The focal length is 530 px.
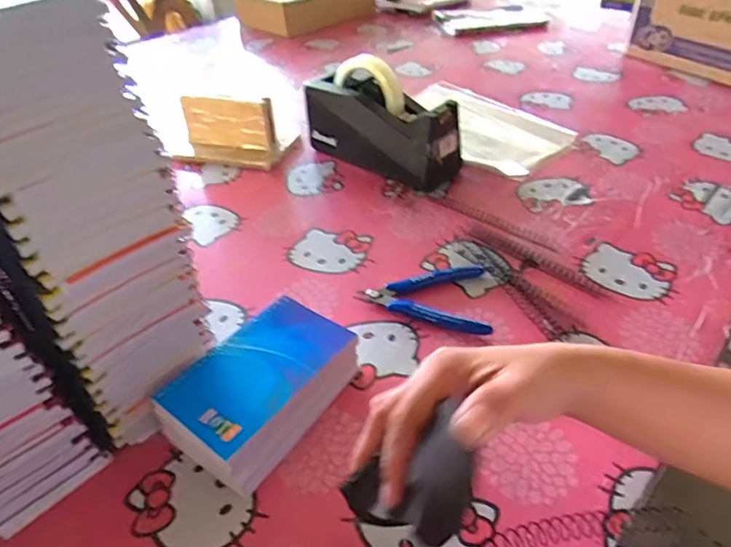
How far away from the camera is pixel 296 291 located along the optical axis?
508mm

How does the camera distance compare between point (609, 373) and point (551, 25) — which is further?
point (551, 25)

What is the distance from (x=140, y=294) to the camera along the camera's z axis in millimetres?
343

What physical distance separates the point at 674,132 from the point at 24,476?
2.729ft

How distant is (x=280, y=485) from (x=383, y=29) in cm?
105.6

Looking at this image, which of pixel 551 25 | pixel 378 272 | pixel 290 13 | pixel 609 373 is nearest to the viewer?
pixel 609 373

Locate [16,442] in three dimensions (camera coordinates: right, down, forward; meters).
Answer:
(-0.213, 0.103, 0.322)

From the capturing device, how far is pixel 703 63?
84.3 cm

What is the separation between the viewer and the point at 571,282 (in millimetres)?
499

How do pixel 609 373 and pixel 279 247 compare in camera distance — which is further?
pixel 279 247

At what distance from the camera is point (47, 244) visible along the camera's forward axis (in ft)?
0.926

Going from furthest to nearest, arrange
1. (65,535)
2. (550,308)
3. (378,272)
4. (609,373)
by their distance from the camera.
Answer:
1. (378,272)
2. (550,308)
3. (65,535)
4. (609,373)

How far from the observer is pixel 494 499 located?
34.5 centimetres

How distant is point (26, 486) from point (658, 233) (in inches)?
23.58

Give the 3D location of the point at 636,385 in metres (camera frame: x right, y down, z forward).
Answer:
(0.151, 0.063, 0.294)

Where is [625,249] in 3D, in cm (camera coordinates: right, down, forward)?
(26.5, -2.4, 53.8)

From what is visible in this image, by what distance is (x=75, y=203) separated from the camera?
0.283 meters

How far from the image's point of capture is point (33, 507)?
0.351 meters

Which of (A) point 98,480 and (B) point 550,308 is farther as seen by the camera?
(B) point 550,308

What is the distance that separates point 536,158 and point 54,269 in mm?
601

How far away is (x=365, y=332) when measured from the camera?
0.463 metres

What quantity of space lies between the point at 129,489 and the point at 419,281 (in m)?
0.287

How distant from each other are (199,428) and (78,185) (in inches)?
6.65
